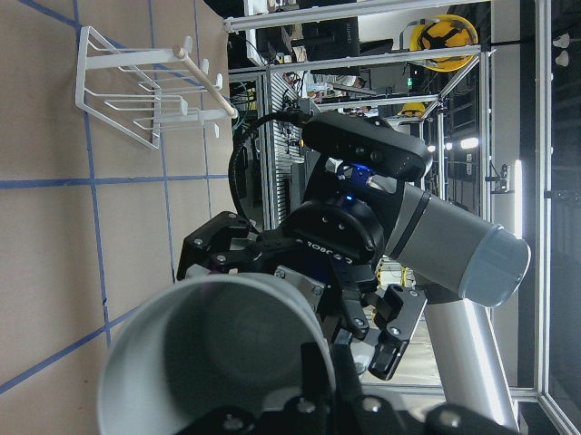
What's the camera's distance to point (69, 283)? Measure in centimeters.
~60.8 cm
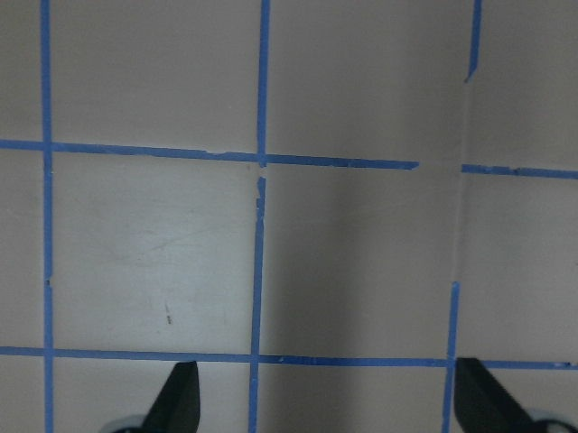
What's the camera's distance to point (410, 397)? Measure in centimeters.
~50.9 cm
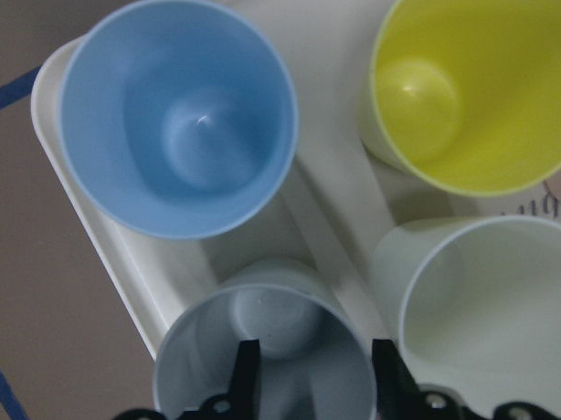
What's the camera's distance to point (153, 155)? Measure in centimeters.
~19.5 cm
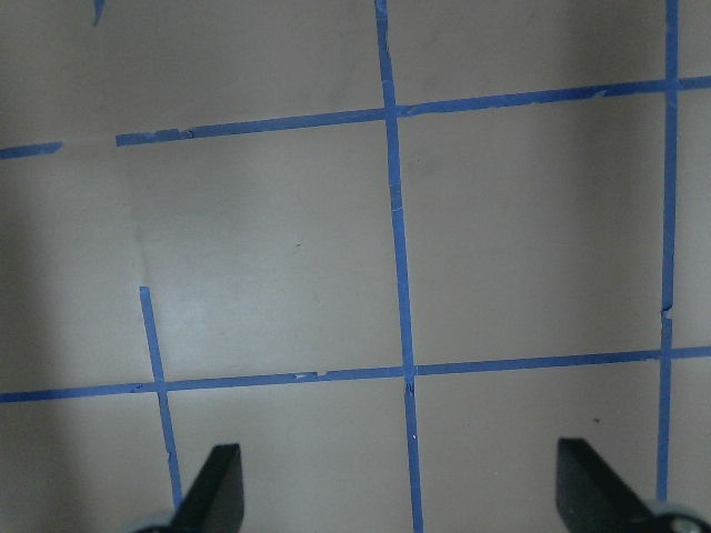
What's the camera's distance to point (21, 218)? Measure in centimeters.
~48.6 cm
